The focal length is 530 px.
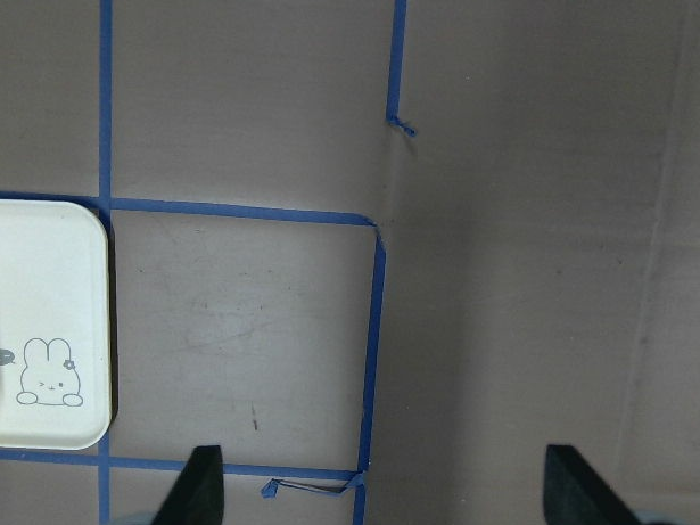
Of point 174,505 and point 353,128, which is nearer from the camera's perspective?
point 174,505

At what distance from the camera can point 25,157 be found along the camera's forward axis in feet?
1.460

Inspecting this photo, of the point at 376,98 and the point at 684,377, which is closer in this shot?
the point at 376,98

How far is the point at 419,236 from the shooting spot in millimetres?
460

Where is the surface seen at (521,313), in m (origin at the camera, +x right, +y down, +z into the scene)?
(0.153, 0.046, 0.471)

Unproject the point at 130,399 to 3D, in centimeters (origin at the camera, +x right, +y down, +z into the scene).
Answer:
(-19.9, 12.4, 47.8)

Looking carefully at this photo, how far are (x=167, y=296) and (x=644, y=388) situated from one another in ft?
1.441

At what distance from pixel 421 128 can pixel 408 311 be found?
159 millimetres

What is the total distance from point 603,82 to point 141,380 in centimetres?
47.8

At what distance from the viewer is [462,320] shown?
471 mm

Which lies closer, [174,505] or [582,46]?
[174,505]

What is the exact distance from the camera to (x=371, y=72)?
1.442 ft

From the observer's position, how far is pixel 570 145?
0.450 m

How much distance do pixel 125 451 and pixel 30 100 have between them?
318 mm

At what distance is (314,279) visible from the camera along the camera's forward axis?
1.522ft

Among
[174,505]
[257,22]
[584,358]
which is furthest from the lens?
[584,358]

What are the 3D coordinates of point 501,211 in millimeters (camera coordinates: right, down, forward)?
(131, -44, 457)

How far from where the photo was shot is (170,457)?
0.486 m

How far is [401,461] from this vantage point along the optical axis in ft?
1.607

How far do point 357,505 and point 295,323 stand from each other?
184mm

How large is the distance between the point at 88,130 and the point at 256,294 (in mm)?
197

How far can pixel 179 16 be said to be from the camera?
431mm

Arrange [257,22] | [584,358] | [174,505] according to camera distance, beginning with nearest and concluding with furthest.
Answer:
[174,505] < [257,22] < [584,358]
